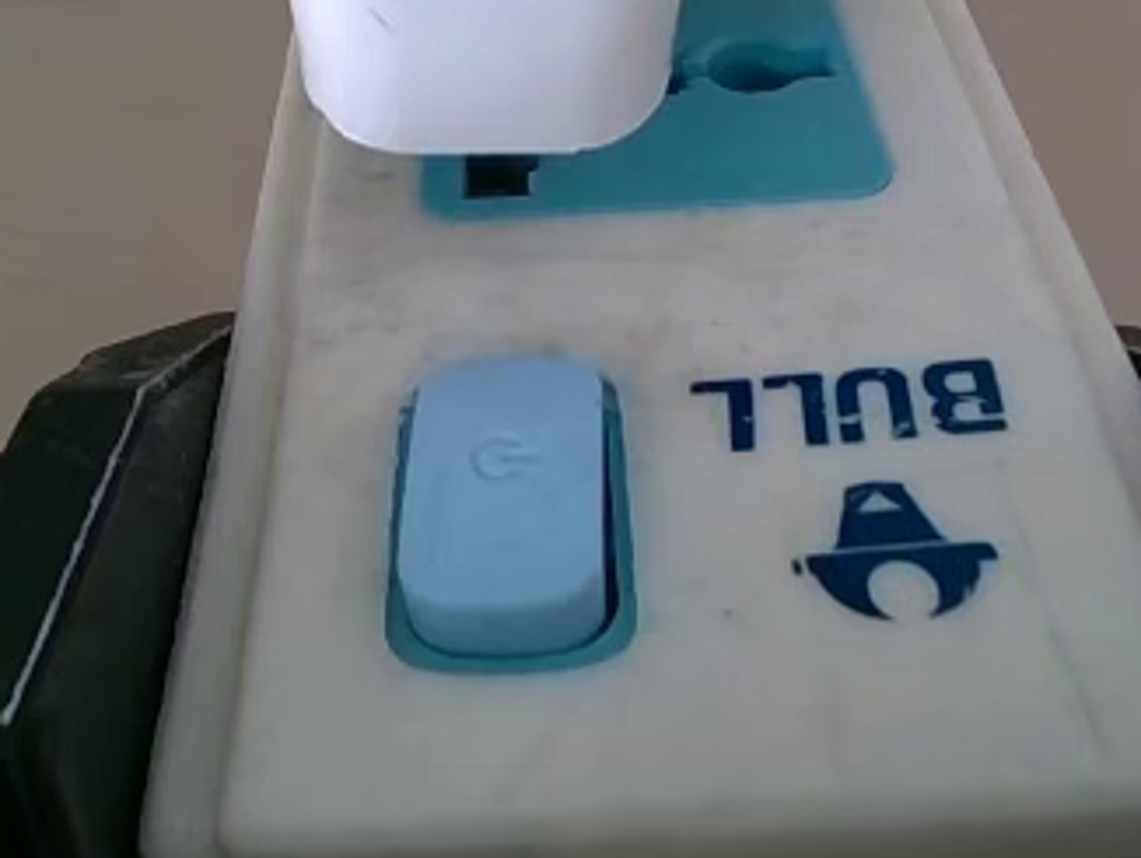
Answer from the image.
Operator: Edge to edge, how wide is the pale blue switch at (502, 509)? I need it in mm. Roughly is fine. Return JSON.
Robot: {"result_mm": 11}
